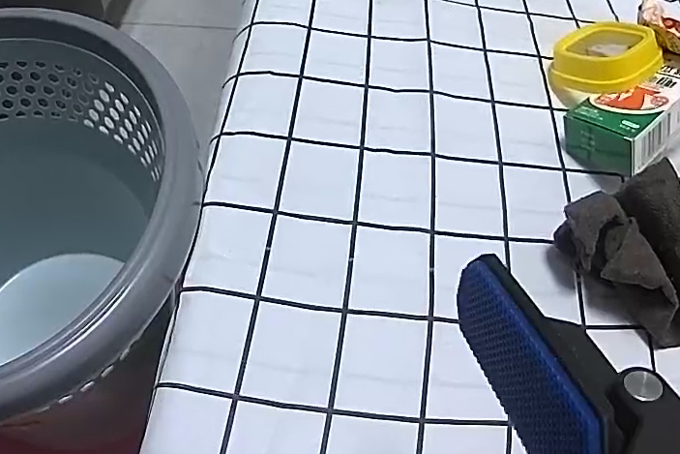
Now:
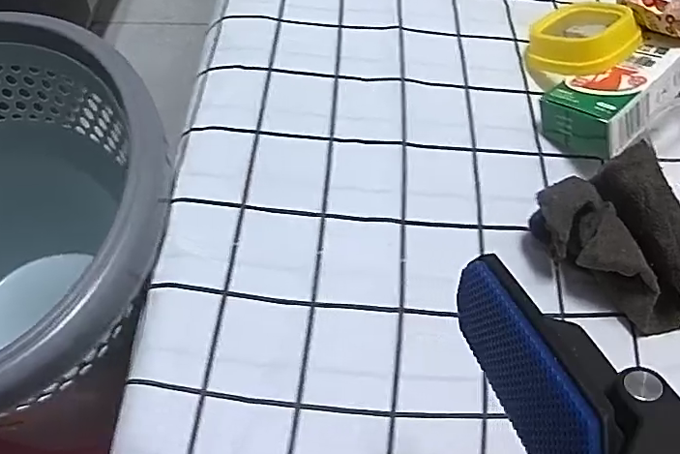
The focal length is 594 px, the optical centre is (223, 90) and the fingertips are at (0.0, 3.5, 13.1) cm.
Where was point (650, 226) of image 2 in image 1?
[671, 241]
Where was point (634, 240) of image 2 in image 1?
[655, 255]
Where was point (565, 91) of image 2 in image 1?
[590, 108]
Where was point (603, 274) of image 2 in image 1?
[626, 287]
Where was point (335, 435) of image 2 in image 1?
[365, 440]
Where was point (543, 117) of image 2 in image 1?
[566, 133]
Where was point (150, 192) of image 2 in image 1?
[185, 195]
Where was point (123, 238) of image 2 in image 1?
[158, 240]
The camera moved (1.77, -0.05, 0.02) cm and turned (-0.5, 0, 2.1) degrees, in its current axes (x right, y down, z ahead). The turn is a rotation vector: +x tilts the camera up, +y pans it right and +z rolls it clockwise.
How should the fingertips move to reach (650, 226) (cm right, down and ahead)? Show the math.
Match in image 1: (671, 241)
Lens distortion: too large to triangulate
Depth by eye ≈ 20.8 cm
Right of the camera ≈ 18.9 cm
Down from the camera ≈ 6.0 cm
Offset = (right, down, depth) - fingertips = (18.9, 6.0, 20.8) - (0.0, 3.5, 13.1) = (18.9, 2.5, 7.7) cm
Would the fingertips close on that exact spot? no
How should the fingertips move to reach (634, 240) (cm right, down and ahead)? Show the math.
Match in image 1: (655, 255)
Lens distortion: too large to triangulate
Depth by eye ≈ 21.1 cm
Right of the camera ≈ 18.2 cm
Down from the camera ≈ 6.6 cm
Offset = (right, down, depth) - fingertips = (18.2, 6.6, 21.1) - (0.0, 3.5, 13.1) = (18.2, 3.1, 8.0) cm
Would the fingertips close on that exact spot? no
